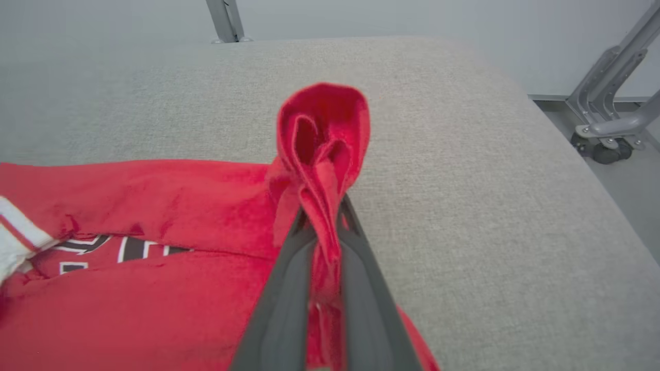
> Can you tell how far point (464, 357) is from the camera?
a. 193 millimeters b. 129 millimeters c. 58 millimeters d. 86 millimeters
b
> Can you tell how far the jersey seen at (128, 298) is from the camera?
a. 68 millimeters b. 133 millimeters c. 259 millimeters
b
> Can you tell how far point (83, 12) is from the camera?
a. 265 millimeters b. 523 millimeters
b
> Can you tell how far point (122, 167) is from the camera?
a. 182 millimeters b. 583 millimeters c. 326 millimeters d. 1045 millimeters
a
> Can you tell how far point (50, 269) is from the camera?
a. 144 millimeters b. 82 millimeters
a
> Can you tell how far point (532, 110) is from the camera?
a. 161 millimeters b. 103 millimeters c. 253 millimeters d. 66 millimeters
c
